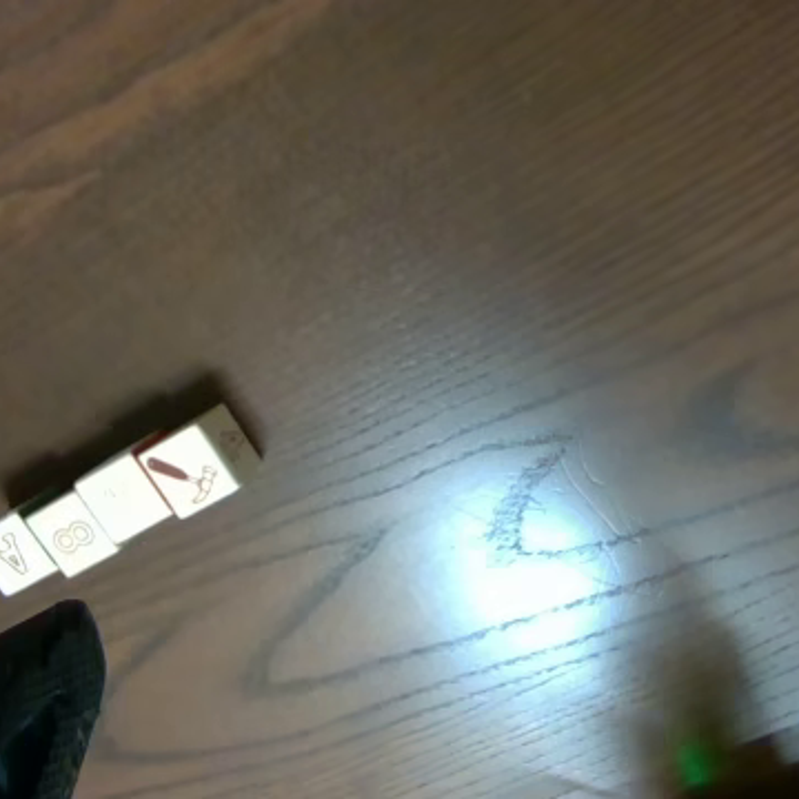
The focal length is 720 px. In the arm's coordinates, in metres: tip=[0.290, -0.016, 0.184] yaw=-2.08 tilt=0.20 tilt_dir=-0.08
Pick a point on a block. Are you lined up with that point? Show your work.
Block: at (3, 547)
Spot straight below the gripper: (490, 365)
Gap right in the picture: about -0.198 m
Gap up in the picture: about -0.074 m
Picture right, in the arm's axes = (cos(yaw), sin(yaw)) = (cos(-2.08), sin(-2.08)) = (-0.487, -0.873)
Picture up, in the arm's axes = (-sin(yaw), cos(yaw)) = (0.873, -0.487)
Move = gap right * picture right + gap up * picture up = -0.198 * (-0.487, -0.873) + (-0.074) * (0.873, -0.487) = (0.032, 0.209) m
Target = tip + move = (0.290, -0.016) + (0.032, 0.209) = (0.322, 0.193) m
Length of the move = sqrt(0.032^2 + 0.209^2) = 0.211 m
Lined up (within 0.02 m)? 0.211 >= 0.02, so no
